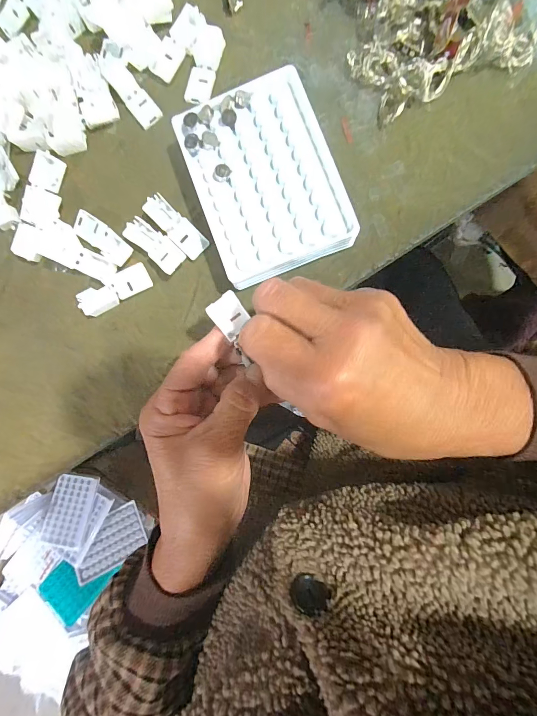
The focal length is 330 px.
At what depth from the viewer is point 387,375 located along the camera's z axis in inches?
5.71

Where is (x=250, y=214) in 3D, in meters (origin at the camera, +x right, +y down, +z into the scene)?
(-0.013, -0.103, 0.240)

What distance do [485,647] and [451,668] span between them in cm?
2.0

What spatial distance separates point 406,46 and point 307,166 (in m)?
0.120

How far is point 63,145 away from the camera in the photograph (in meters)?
0.268

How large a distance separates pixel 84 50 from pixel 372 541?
0.409 m

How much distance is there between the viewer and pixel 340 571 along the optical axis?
0.174m

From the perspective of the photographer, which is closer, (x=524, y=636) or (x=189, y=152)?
(x=524, y=636)

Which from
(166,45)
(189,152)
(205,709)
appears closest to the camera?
(205,709)

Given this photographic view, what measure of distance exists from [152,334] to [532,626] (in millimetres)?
270

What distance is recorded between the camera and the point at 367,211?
0.836ft

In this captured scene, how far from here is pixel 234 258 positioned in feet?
0.778

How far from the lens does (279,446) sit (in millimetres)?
405

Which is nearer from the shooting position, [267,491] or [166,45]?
[166,45]

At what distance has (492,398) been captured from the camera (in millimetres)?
170

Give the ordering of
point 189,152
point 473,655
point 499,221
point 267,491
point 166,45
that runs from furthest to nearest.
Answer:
point 499,221, point 267,491, point 166,45, point 189,152, point 473,655

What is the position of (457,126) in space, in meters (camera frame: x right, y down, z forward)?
(0.144, -0.176, 0.254)

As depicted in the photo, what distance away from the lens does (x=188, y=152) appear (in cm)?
24.1

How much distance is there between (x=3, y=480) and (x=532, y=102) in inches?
19.75

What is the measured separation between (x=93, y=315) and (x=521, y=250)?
49.5cm

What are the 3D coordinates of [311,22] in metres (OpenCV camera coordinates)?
(0.034, -0.268, 0.267)

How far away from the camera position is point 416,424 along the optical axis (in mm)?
157

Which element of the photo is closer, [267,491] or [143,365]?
[143,365]
